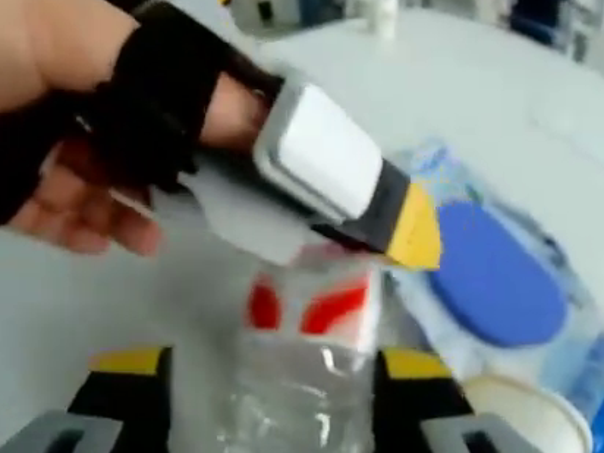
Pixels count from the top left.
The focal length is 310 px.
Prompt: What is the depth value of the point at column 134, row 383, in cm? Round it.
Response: 7 centimeters.

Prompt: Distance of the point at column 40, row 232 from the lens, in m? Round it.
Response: 0.08 meters.

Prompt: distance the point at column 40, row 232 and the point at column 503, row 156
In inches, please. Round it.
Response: 13 inches.

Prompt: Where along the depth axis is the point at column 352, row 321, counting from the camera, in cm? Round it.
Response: 10 centimeters.

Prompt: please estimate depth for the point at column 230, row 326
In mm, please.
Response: 155 millimeters.

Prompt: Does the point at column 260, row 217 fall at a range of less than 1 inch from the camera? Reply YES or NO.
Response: NO.

